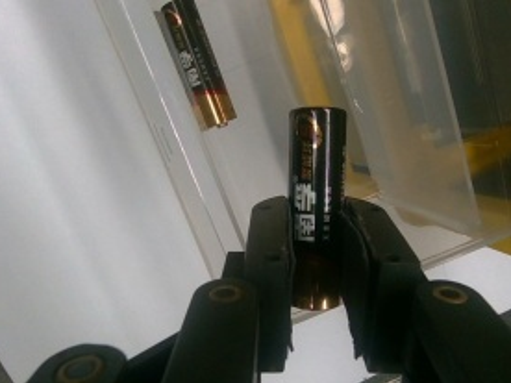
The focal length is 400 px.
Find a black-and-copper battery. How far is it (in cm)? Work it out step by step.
Location: (189, 45)
Endpoints: (180, 70), (213, 57)
Span in the image = √((213 − 180)² + (70 − 57)²) = 35 px
Real span ≈ 1.4 cm
Depth = focal length × real span ÷ span in the image = 400 × 1.4 ÷ 35 = 16.0 cm
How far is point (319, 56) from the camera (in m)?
0.26
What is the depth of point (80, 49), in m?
0.26
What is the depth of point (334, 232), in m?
0.11
